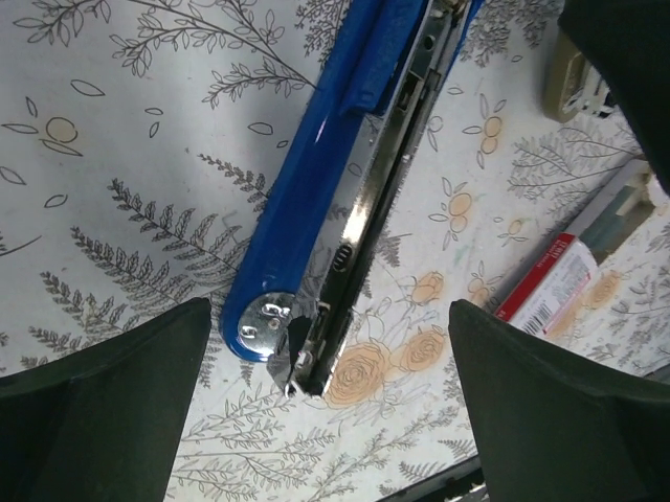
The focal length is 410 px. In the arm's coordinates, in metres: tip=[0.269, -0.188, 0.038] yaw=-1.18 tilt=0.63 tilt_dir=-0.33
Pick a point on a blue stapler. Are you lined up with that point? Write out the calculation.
Blue stapler: pixel (389, 62)
Where the gripper would land if lowered vertically: (327, 307)
Gap right in the image ≈ 0.022 m
Gap up in the image ≈ 0.082 m
Image right, in the arm's axes = (cos(yaw), sin(yaw)) = (cos(-1.18), sin(-1.18)) = (0.381, -0.925)
Image up, in the arm's axes = (-sin(yaw), cos(yaw)) = (0.925, 0.381)
Move = gap right · image right + gap up · image up = 0.022 · (0.381, -0.925) + 0.082 · (0.925, 0.381) = (0.084, 0.011) m
New position = tip + move = (0.269, -0.188) + (0.084, 0.011) = (0.353, -0.177) m
Distance to move = √(0.084² + 0.011²) = 0.085 m
Lined up (within 0.02 m)? 0.085 ≥ 0.02, so no
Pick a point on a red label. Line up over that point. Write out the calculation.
Red label: pixel (534, 277)
Where the gripper would land if lowered vertically: (327, 307)
Gap right in the image ≈ 0.128 m
Gap up in the image ≈ -0.022 m (measured in the arm's xy plane; from this camera angle, the point appears above the landing spot)
Image right, in the arm's axes = (cos(yaw), sin(yaw)) = (cos(-1.18), sin(-1.18)) = (0.381, -0.925)
Image up, in the arm's axes = (-sin(yaw), cos(yaw)) = (0.925, 0.381)
Move = gap right · image right + gap up · image up = 0.128 · (0.381, -0.925) + (-0.022) · (0.925, 0.381) = (0.028, -0.127) m
New position = tip + move = (0.269, -0.188) + (0.028, -0.127) = (0.297, -0.315) m
Distance to move = √(0.028² + (-0.127)²) = 0.130 m
Lined up already (within 0.02 m)? 0.130 ≥ 0.02, so no
